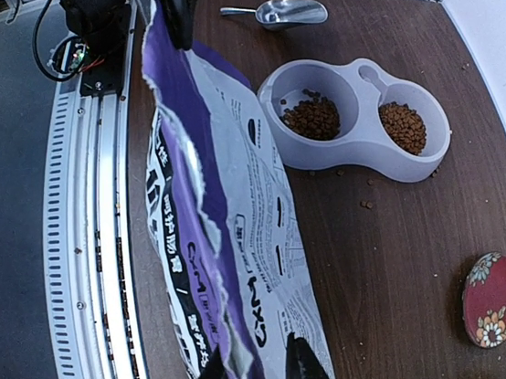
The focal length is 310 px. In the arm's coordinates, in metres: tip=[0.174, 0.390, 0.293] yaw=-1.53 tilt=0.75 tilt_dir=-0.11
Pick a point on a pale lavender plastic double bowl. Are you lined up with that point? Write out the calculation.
Pale lavender plastic double bowl: pixel (358, 86)
Spot straight below the gripper: (256, 342)
Error right in the image ≈ 0.171 m
Error up in the image ≈ 0.284 m
Image right, in the arm's axes = (cos(yaw), sin(yaw)) = (cos(-1.53), sin(-1.53)) = (0.041, -0.999)
Image up, in the arm's axes = (-sin(yaw), cos(yaw)) = (0.999, 0.041)
Move = error right * image right + error up * image up = 0.171 * (0.041, -0.999) + 0.284 * (0.999, 0.041) = (0.291, -0.159) m
New position = tip + move = (0.174, 0.390) + (0.291, -0.159) = (0.465, 0.231) m
Length of the move = sqrt(0.291^2 + (-0.159)^2) = 0.332 m
Lined up (within 0.02 m)? 0.332 >= 0.02, so no
